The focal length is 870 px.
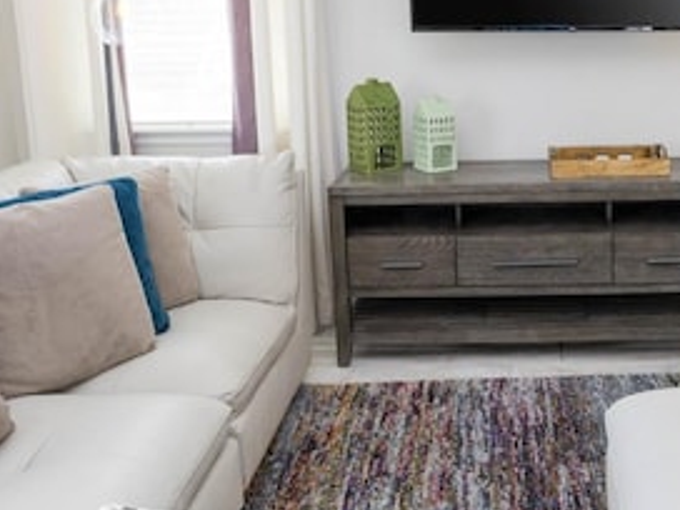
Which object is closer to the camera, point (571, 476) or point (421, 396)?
point (571, 476)

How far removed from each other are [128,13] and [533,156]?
1.68 metres

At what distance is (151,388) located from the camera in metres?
2.24

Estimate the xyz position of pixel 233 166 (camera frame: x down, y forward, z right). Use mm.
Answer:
(-287, 2857, -324)

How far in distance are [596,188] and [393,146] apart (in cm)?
80

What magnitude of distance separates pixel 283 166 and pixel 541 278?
1001 mm

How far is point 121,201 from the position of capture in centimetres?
250

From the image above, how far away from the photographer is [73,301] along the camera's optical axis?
2240mm

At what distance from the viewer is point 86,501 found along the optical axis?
5.72 ft

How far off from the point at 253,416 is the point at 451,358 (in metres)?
1.04

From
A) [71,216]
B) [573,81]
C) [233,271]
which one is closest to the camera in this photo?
[71,216]

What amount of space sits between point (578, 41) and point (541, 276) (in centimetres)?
97

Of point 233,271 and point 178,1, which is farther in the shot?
point 178,1

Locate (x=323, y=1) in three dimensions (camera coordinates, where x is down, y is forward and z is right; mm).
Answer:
(-999, 3406, -61)

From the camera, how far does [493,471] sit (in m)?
2.51

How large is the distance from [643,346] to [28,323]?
2.15 metres

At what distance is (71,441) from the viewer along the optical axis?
1963 millimetres

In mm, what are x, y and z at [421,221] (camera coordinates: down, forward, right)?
(-126, 3234, 306)

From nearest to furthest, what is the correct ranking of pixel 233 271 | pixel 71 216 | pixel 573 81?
pixel 71 216, pixel 233 271, pixel 573 81

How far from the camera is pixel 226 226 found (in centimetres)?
283

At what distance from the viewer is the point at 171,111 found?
3707 millimetres

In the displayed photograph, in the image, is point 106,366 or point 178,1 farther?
point 178,1

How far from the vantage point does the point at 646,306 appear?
10.4ft
